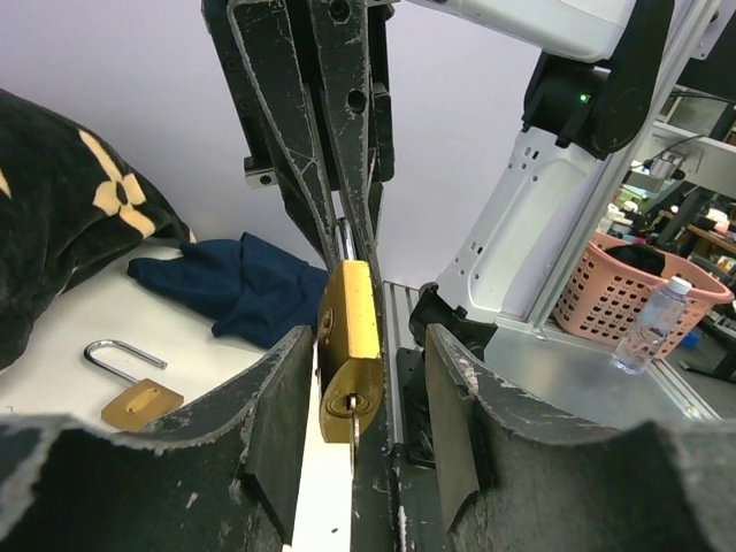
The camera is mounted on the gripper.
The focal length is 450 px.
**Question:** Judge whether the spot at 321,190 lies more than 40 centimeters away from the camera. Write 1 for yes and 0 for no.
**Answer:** 0

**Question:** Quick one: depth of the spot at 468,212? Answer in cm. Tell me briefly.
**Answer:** The depth of the spot at 468,212 is 77.4 centimeters.

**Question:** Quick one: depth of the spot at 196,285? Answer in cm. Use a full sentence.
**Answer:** In camera coordinates, the spot at 196,285 has a depth of 60.1 centimeters.

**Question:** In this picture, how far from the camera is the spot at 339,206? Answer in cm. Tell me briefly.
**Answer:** The spot at 339,206 is at a depth of 19.3 centimeters.

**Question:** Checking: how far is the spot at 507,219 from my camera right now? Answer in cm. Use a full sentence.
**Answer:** The picture puts the spot at 507,219 at a depth of 43.6 centimeters.

